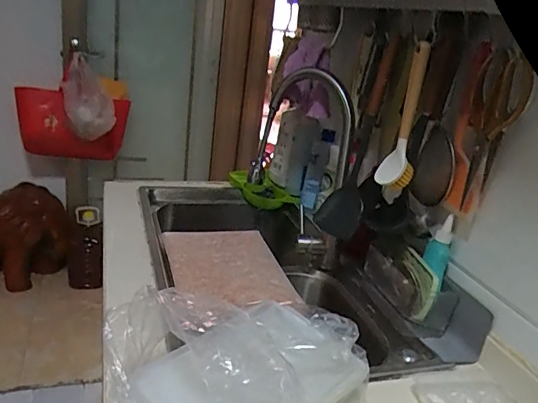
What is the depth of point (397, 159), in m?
0.684
